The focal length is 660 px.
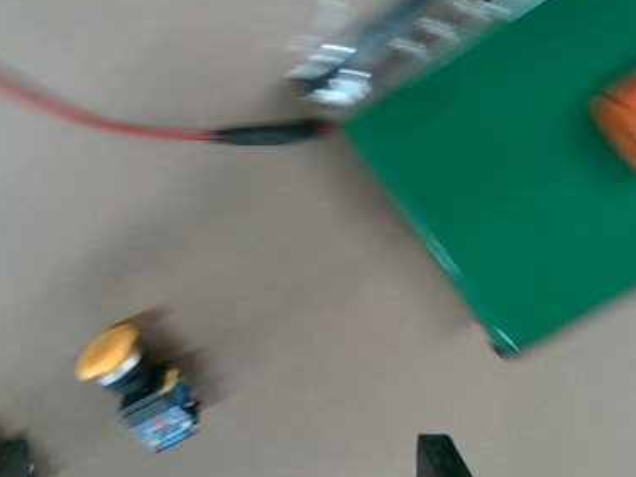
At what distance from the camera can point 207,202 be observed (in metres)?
0.368

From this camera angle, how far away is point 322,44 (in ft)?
1.095

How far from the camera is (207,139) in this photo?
35.1 cm

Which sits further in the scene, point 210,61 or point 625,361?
point 625,361

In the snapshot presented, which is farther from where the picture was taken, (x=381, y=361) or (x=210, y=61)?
(x=381, y=361)

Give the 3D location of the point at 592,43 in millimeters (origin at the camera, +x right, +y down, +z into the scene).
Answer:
(112, -80, 271)

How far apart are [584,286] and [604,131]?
0.075m

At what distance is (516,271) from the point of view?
316 millimetres

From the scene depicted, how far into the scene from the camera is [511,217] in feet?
0.999

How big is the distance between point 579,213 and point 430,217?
6.6 cm

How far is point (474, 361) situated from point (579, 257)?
0.130 meters

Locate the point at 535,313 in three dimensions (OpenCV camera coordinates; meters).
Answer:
(0.104, 0.036, 0.325)

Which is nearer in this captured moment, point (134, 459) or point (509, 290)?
point (509, 290)

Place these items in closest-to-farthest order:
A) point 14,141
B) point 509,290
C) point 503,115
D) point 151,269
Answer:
1. point 503,115
2. point 509,290
3. point 14,141
4. point 151,269

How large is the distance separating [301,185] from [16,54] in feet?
0.550

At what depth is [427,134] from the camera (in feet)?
0.939

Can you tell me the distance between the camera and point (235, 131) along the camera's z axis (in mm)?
349

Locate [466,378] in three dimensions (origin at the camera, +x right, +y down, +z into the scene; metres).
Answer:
(0.093, 0.088, 0.427)

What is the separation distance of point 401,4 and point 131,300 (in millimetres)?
234

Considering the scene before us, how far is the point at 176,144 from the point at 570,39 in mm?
201

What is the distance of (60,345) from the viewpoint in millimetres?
406

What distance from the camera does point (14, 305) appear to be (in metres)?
0.392

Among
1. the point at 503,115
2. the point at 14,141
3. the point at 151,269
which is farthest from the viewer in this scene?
the point at 151,269
